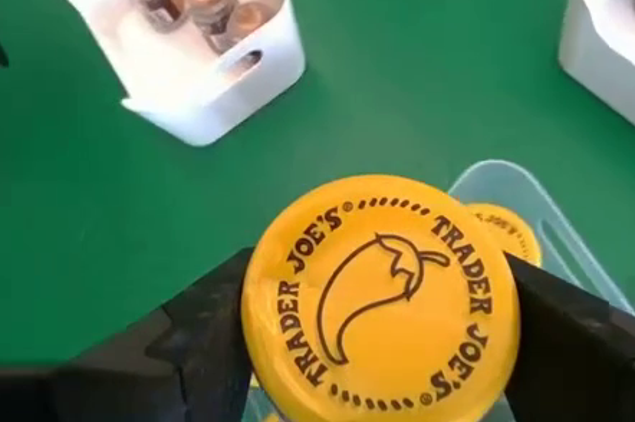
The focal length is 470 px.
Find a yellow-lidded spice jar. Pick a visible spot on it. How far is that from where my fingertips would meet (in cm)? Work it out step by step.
Where the fingertips would meet: pixel (377, 269), depth ≈ 10.9 cm
Yellow-lidded spice jar: pixel (379, 307), depth ≈ 8.0 cm
Ahead = object depth - fingertip depth = 8.0 - 10.9 = -2.9 cm
Right of the fingertips ≈ -0.2 cm
Down from the fingertips ≈ 0.2 cm
Total distance = sqrt(ahead^2 + right^2 + down^2) = sqrt((-2.9)^2 + (-0.2)^2 + 0.2^2) = 2.9 cm
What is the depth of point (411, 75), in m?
0.369
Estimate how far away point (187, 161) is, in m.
0.387
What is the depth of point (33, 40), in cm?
47.6
